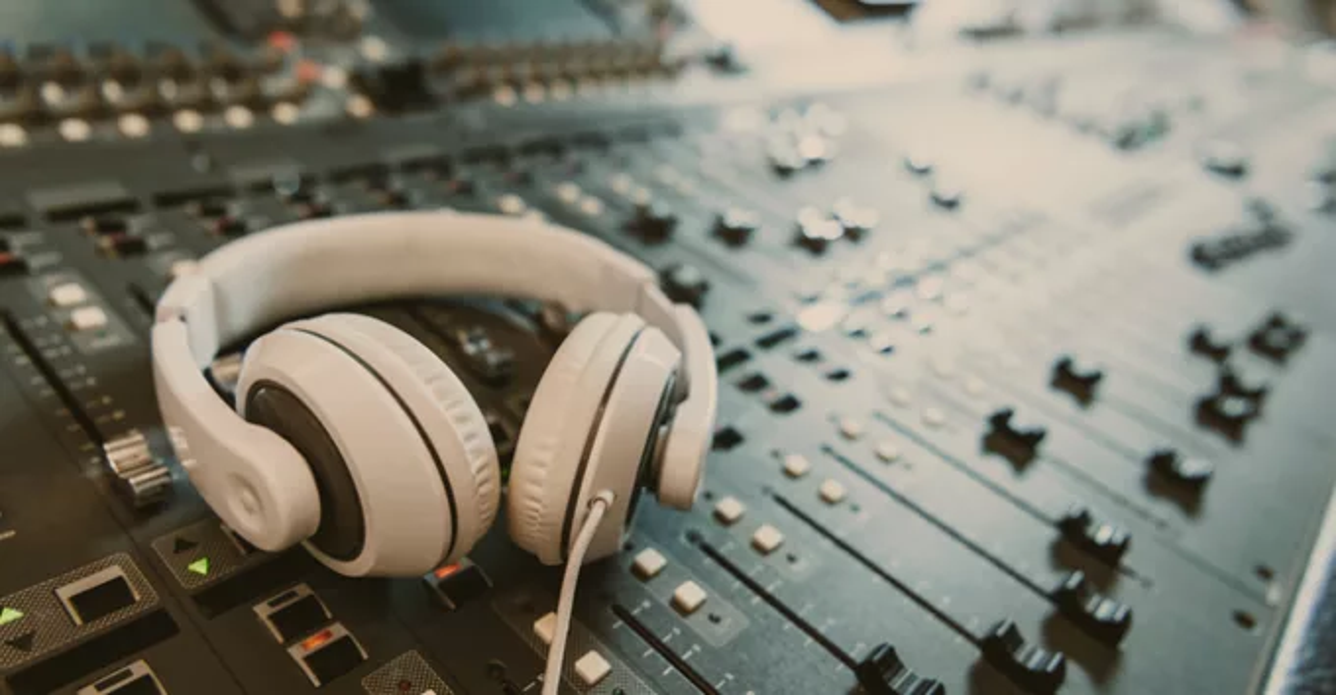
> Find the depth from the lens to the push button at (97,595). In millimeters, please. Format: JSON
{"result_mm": 310}
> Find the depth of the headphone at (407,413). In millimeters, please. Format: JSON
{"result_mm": 303}
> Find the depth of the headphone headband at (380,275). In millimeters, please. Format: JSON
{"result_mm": 424}
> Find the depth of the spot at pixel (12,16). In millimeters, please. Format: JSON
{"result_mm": 550}
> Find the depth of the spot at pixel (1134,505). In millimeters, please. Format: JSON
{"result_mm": 485}
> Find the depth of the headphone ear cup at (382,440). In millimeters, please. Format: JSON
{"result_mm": 300}
